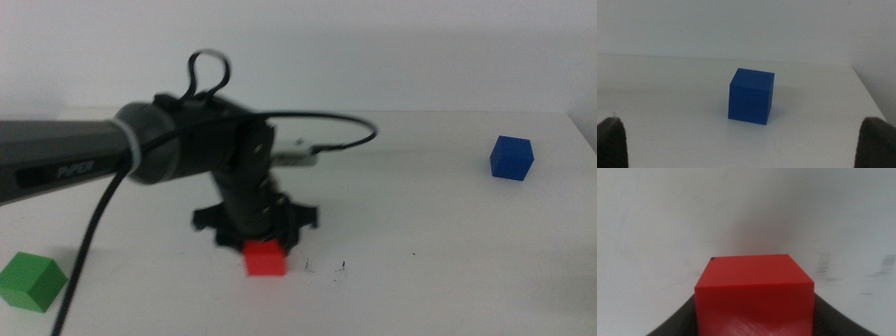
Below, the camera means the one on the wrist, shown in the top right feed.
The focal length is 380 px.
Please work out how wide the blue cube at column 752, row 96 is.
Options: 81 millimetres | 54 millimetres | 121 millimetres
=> 54 millimetres
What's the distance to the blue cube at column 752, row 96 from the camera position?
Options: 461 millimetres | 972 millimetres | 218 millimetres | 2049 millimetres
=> 461 millimetres
